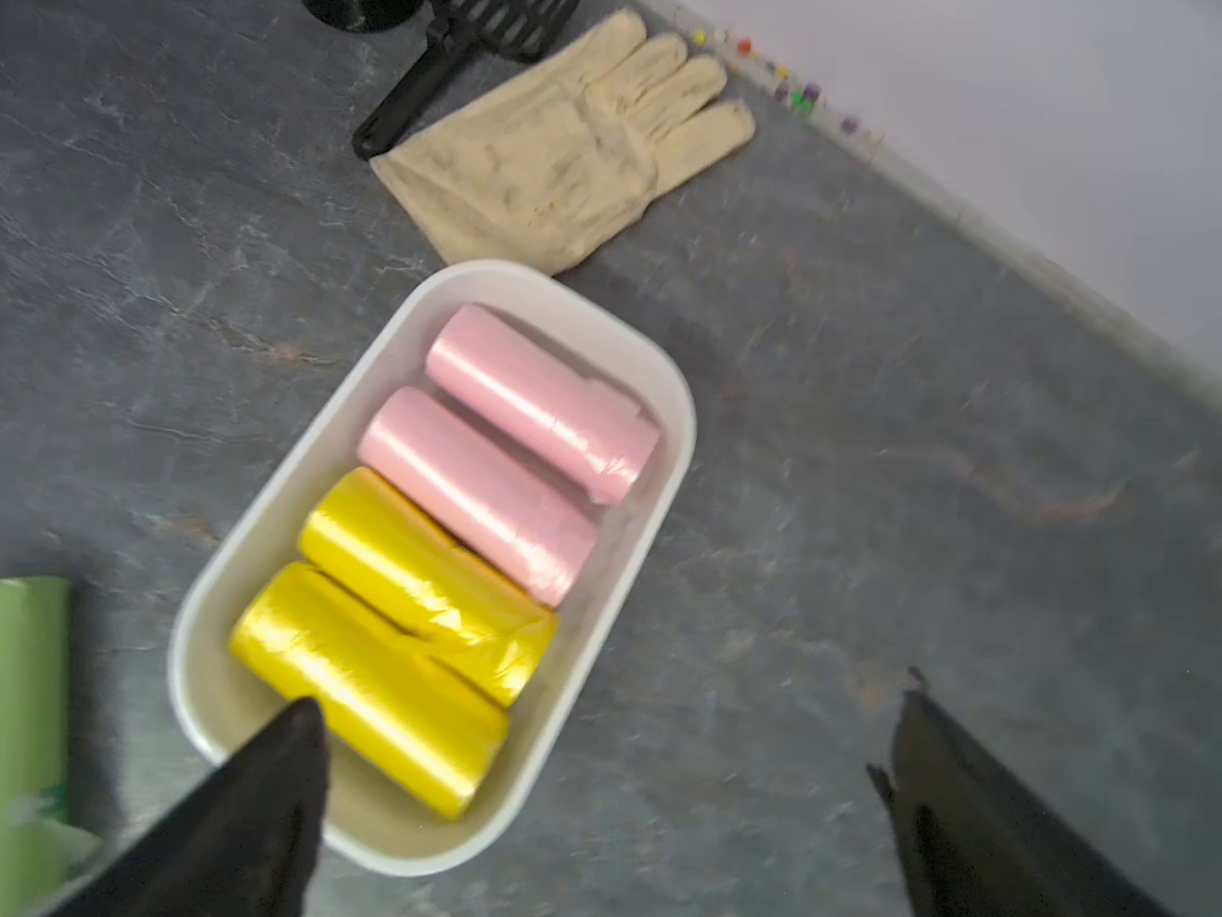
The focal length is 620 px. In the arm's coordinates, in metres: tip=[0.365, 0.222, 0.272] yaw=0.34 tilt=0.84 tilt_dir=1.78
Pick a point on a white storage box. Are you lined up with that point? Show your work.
White storage box: pixel (375, 816)
Where the gripper would land if it went straight down: (540, 673)
Error right in the picture ≈ -0.068 m
Error up in the picture ≈ -0.051 m
Picture right, in the arm's axes = (cos(yaw), sin(yaw)) = (cos(0.34), sin(0.34)) = (0.943, 0.333)
Picture up, in the arm's axes = (-sin(yaw), cos(yaw)) = (-0.333, 0.943)
Move = error right · picture right + error up · picture up = -0.068 · (0.943, 0.333) + (-0.051) · (-0.333, 0.943) = (-0.047, -0.071) m
New position = tip + move = (0.365, 0.222) + (-0.047, -0.071) = (0.318, 0.151) m
Distance to move = √((-0.047)² + (-0.071)²) = 0.085 m
Lined up (within 0.02 m)? 0.085 ≥ 0.02, so no
